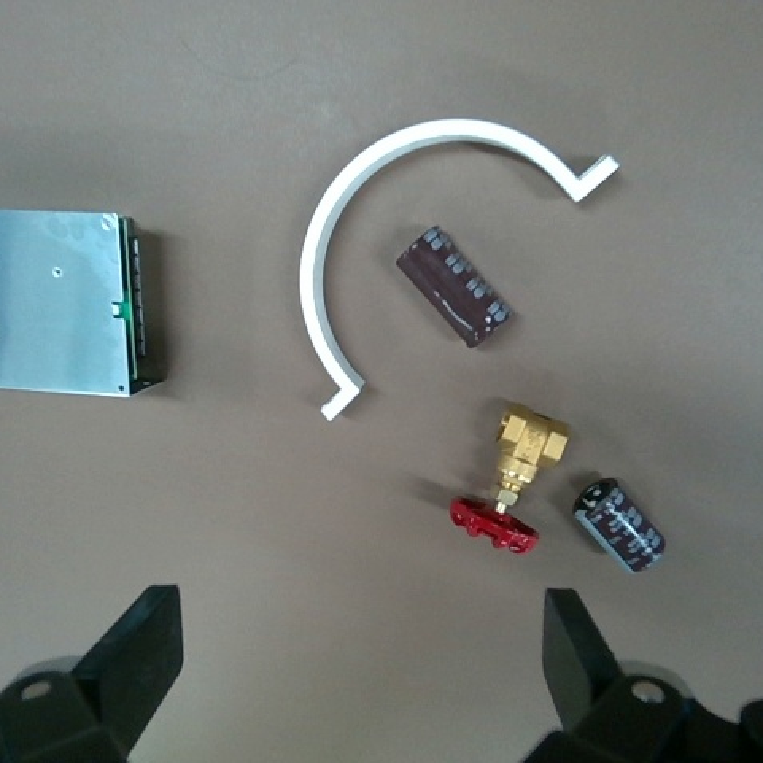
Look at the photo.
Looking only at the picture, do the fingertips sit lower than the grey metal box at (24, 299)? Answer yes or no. Yes.
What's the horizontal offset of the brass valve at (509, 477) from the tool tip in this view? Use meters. It comes to 0.069 meters right.
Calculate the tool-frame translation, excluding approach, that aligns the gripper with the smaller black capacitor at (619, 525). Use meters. In gripper coordinates, pointing the fingers straight at the smaller black capacitor at (619, 525) calls for a shift of 0.129 meters right and 0.027 meters down.
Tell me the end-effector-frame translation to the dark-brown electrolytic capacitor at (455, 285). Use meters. You'd move 0.038 meters right, 0.101 meters up and 0.161 meters forward.
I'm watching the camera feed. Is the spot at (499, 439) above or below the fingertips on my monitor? The spot at (499, 439) appears above the fingertips in the image.
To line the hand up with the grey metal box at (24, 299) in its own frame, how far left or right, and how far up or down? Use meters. The in-plane displacement from the gripper axis to the grey metal box at (24, 299) amounts to 0.194 meters left and 0.095 meters up.
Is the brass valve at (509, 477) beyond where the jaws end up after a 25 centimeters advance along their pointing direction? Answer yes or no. no
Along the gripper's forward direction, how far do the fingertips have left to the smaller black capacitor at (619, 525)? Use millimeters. Roughly 169 millimeters.
